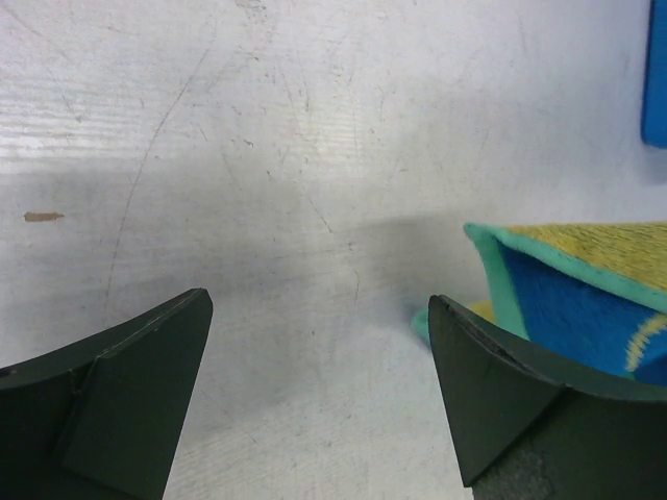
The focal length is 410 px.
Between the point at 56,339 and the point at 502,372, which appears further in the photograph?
the point at 56,339

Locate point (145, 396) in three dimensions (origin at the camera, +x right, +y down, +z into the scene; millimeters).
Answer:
(-46, 35, 101)

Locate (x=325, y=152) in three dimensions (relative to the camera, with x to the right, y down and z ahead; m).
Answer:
(-0.003, -0.055, 0.220)

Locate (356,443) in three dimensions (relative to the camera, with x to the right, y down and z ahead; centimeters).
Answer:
(1.6, 12.1, 26.2)

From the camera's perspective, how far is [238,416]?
21.2 cm

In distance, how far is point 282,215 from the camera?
0.21 meters

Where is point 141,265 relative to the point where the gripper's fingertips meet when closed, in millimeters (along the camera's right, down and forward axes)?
(-78, -13, 28)

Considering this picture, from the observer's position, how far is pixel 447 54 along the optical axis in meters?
0.26

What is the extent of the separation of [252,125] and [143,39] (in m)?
0.06

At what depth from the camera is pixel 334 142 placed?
0.22 m

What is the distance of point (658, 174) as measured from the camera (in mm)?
462

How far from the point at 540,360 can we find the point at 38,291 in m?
0.17

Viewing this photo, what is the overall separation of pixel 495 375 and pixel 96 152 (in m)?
0.16

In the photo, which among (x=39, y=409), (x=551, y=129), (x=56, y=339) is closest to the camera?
(x=39, y=409)

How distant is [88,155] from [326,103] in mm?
116

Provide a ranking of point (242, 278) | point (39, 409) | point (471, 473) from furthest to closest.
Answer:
point (242, 278) > point (471, 473) > point (39, 409)

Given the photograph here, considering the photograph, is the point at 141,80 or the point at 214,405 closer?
the point at 141,80

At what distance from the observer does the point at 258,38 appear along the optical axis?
0.19m

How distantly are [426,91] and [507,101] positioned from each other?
83 millimetres

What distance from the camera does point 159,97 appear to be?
0.17m

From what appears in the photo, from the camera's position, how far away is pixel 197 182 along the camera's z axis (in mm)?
185

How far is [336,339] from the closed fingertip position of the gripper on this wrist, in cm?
9.7

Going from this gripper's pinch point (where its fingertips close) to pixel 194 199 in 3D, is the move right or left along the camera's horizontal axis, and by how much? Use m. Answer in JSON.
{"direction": "left", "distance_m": 0.057}

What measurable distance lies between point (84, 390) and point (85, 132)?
4.77 inches

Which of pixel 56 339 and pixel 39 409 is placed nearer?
pixel 39 409

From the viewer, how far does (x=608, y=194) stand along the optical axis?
402 millimetres

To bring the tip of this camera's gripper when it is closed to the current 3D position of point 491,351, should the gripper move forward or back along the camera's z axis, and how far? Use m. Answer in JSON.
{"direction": "back", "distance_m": 0.058}
